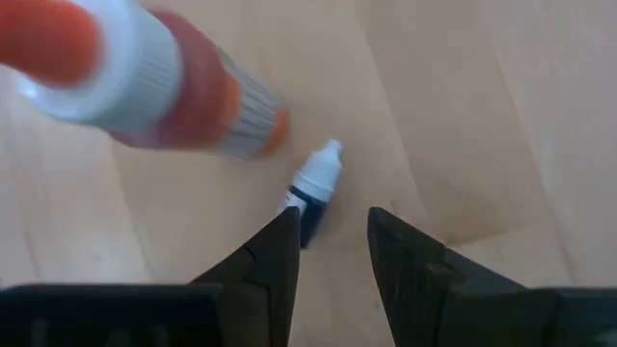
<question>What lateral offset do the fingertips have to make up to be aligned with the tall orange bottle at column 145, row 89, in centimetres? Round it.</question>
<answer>left 4</answer>
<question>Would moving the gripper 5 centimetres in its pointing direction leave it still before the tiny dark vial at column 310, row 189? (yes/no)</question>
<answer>no</answer>
